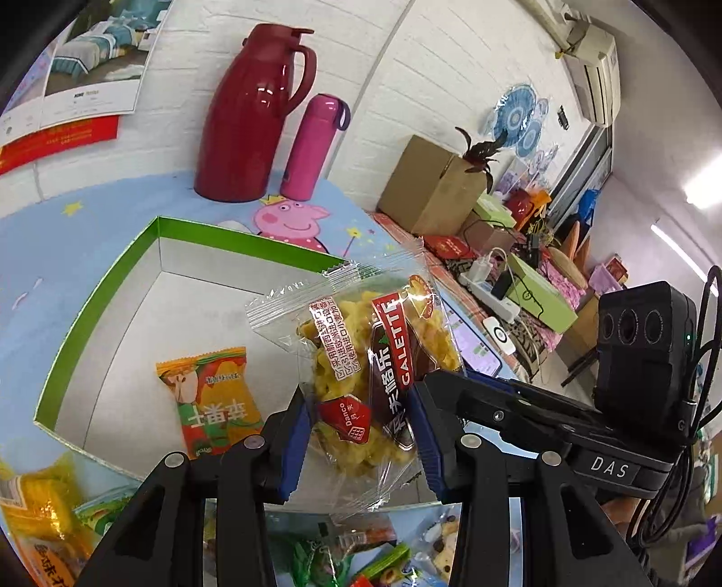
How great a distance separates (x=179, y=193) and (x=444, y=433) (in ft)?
1.56

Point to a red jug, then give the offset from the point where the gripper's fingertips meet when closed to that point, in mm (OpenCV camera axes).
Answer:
[253,113], offset (-155, -326, 164)

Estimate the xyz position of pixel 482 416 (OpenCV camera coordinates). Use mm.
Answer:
(53, 44, 110)

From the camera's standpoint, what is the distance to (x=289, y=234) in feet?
1.23

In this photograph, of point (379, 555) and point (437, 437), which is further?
point (379, 555)

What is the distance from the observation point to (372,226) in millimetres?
485

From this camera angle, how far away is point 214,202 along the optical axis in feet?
1.19

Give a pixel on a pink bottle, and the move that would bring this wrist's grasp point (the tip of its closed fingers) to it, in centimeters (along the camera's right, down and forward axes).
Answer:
[312,149], offset (-8.2, -31.0, 26.0)

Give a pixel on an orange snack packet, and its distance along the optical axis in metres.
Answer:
(211, 398), 0.167 metres

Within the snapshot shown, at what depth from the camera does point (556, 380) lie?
1.74m

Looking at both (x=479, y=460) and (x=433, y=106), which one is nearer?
(x=479, y=460)

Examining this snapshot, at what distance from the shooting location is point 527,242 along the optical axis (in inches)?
39.71

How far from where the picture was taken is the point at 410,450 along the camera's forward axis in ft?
0.38

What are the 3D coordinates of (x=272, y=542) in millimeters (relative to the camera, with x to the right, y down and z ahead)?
(-53, 133, 118)

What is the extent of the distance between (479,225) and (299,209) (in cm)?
60.6

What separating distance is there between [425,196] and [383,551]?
2.335 feet

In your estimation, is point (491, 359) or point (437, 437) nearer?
point (437, 437)

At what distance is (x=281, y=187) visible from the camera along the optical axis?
0.44m

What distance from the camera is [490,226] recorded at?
2.558ft

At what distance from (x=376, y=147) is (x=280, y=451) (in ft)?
2.34
